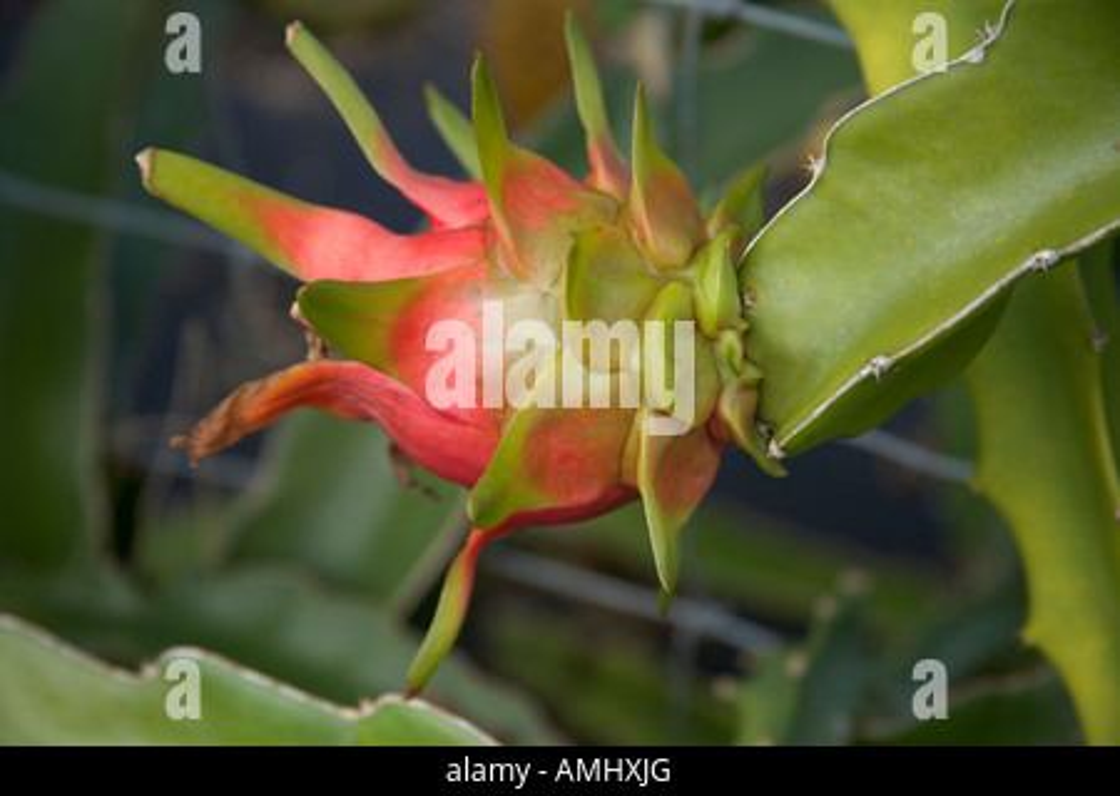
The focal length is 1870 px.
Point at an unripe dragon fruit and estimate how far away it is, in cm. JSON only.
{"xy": [508, 322], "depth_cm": 39.1}
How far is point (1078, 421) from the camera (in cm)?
45.3
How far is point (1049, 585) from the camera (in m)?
0.466
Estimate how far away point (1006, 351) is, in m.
0.450
